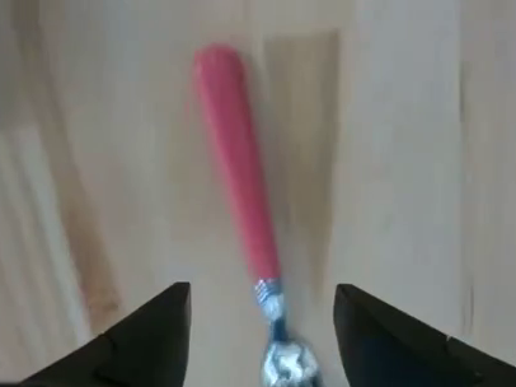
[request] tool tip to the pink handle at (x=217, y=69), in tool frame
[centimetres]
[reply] 1.6 cm to the left / 6.0 cm up / 7.6 cm forward
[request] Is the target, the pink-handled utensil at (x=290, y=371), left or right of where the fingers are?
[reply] right
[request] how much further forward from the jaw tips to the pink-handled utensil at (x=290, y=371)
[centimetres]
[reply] 6.8 cm
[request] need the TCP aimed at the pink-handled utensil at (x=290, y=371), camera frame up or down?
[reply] down
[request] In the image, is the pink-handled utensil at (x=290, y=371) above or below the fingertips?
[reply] below
